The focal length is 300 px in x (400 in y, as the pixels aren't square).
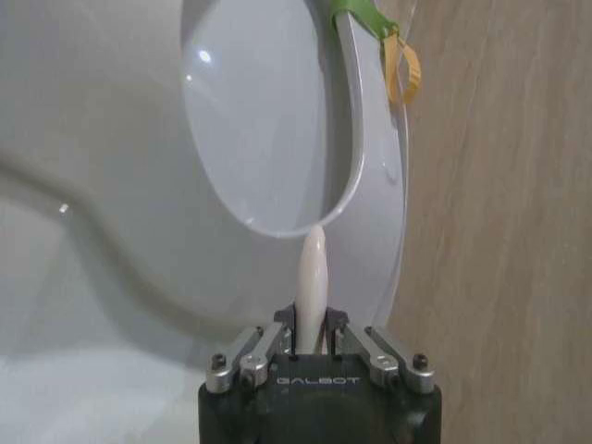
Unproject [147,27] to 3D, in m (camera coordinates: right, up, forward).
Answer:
(-0.091, 0.090, 0.180)

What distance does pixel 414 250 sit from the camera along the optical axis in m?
0.68

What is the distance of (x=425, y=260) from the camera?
647 mm

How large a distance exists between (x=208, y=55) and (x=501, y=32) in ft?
2.44

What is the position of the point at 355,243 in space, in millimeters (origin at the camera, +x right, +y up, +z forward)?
(59, -14, 309)

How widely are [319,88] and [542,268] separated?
0.43 m

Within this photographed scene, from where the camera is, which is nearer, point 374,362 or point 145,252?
point 374,362

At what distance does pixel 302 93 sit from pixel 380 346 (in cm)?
27.2

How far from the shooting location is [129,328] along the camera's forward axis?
24.2cm

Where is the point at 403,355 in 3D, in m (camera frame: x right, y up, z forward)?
(0.046, -0.043, 0.131)

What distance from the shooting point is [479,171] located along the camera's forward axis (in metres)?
0.62

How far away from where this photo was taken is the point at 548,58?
599 millimetres

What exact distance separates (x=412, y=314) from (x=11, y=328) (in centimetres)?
61.4

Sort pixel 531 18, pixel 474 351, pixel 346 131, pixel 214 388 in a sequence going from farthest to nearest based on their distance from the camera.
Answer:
1. pixel 531 18
2. pixel 474 351
3. pixel 346 131
4. pixel 214 388

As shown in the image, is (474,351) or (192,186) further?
(474,351)

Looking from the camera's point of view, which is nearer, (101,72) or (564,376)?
(101,72)

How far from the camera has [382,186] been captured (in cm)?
33.0

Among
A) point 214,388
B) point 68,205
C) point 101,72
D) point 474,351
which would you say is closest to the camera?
point 214,388

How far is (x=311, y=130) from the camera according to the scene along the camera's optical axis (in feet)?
1.19

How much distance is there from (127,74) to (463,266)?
1.976 ft

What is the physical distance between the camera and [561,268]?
0.47 meters

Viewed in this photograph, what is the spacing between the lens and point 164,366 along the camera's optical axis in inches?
10.17

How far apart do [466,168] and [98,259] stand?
0.68 meters
